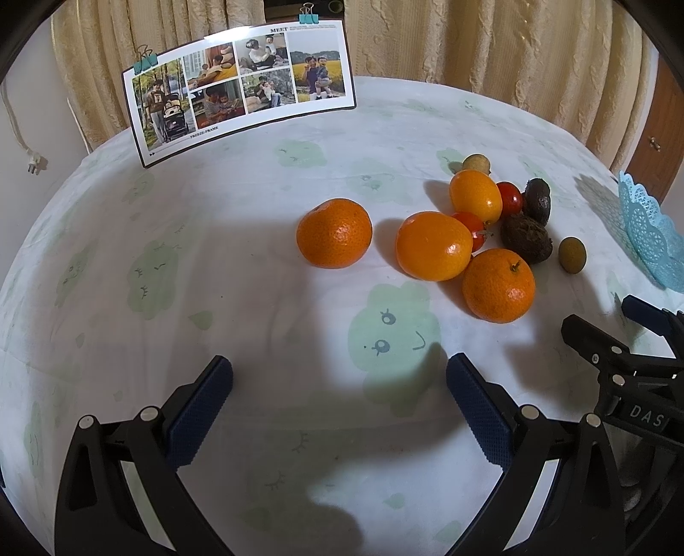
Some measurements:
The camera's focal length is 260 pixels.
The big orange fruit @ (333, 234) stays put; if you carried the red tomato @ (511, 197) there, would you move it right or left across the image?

Left.

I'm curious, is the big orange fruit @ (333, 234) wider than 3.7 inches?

Nope.

